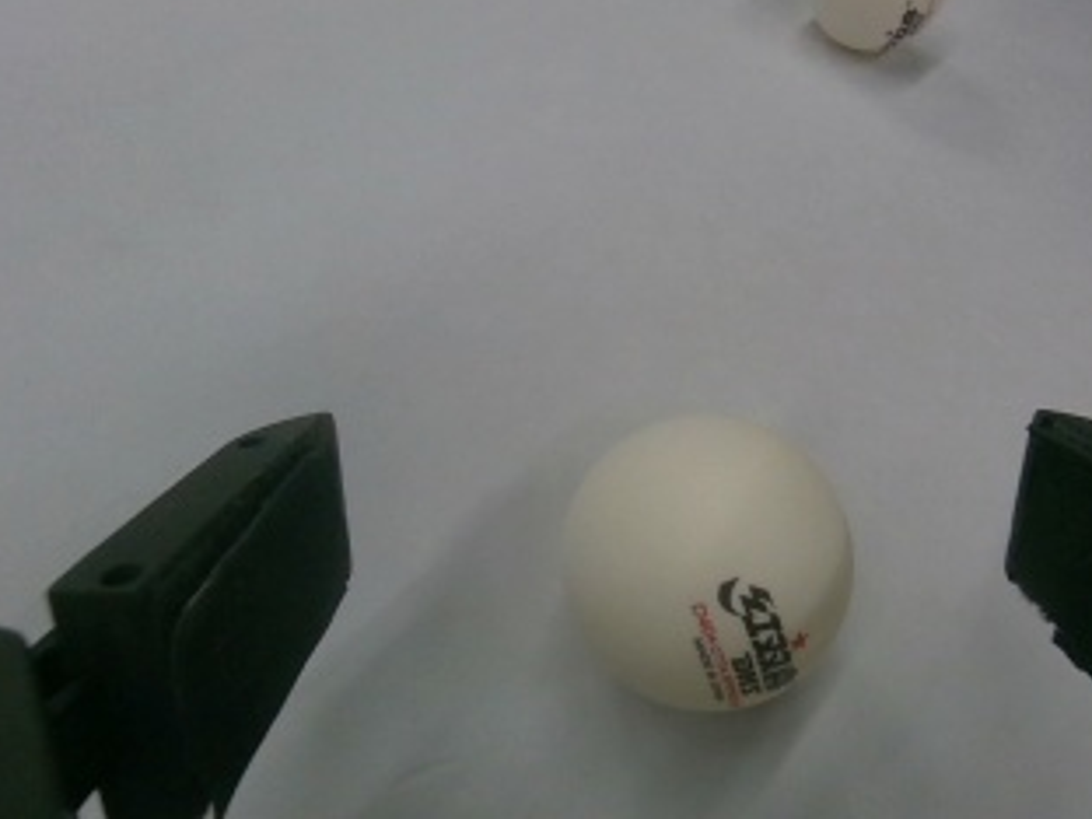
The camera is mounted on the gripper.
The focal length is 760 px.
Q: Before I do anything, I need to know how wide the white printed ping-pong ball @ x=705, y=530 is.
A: Probably around 3.7 centimeters.
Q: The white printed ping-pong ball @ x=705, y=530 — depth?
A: It's 9.1 centimeters away.
